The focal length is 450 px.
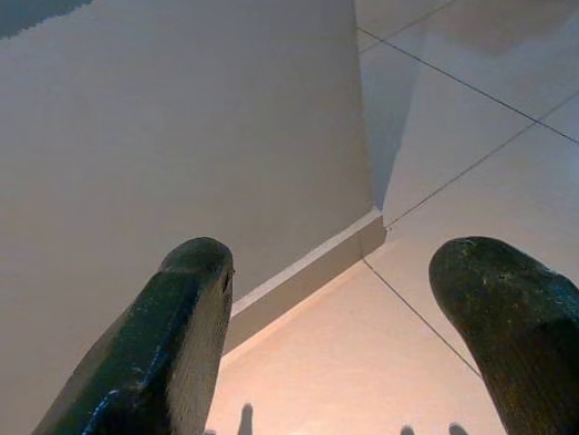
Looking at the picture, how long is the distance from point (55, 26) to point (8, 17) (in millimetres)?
32

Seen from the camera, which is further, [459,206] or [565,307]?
[459,206]

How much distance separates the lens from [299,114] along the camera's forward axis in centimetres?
57.8

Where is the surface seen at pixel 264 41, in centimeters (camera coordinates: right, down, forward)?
(-2.7, -18.7, 48.6)

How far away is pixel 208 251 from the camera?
0.312 ft

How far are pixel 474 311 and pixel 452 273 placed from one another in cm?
1.1

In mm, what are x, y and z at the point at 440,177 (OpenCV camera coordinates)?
(322, -85, 951)

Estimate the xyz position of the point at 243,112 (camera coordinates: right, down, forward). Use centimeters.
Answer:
(-5.4, -12.1, 52.8)

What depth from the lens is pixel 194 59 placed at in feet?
1.495

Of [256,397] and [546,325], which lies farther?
[256,397]

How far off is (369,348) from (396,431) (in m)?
0.141

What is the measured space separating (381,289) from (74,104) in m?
0.602

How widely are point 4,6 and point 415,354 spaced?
70.5cm

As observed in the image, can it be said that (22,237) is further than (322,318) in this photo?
No

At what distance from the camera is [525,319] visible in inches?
2.70

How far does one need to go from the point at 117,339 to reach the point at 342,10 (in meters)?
0.528

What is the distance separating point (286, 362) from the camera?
0.793 m

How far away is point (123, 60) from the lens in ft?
1.380

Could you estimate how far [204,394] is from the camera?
7.7 cm

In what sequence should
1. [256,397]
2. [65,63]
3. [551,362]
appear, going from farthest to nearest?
1. [256,397]
2. [65,63]
3. [551,362]

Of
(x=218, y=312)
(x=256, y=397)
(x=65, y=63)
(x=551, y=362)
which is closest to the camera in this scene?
(x=551, y=362)

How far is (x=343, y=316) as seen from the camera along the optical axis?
0.820m

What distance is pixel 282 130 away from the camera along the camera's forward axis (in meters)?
0.579
